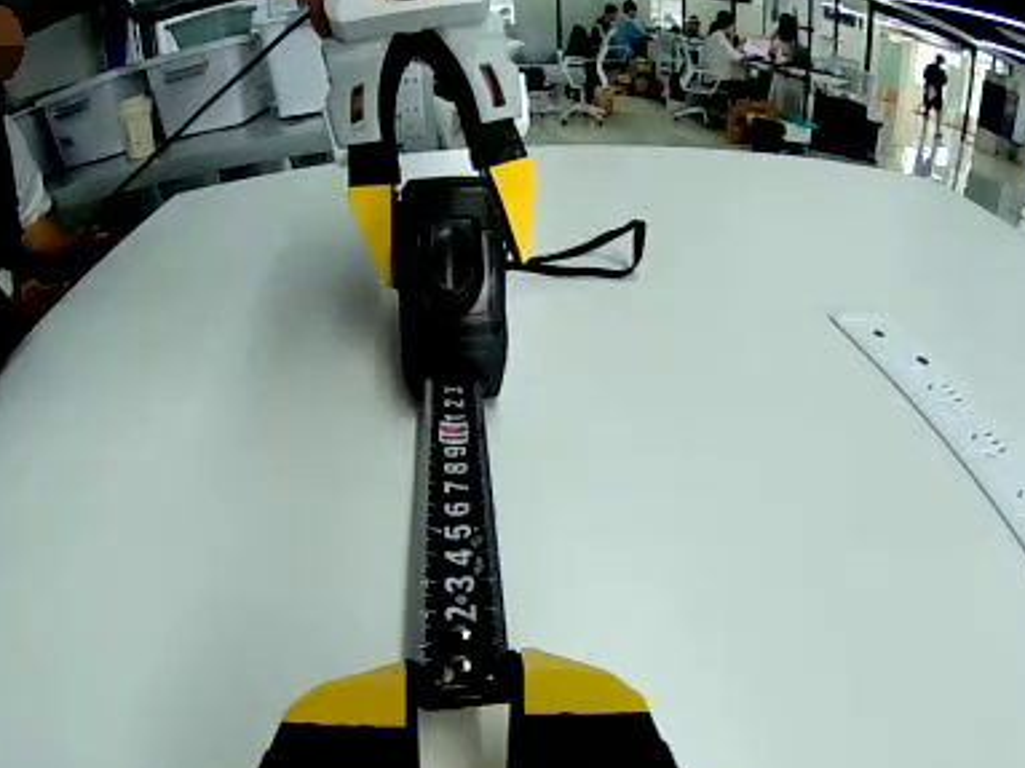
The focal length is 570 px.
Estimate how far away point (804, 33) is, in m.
3.583
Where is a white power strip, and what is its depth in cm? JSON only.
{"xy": [921, 373], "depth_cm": 24.6}
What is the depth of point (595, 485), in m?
0.204
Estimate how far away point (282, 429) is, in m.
0.238
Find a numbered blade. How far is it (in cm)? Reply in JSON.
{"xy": [464, 640], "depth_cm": 12.6}
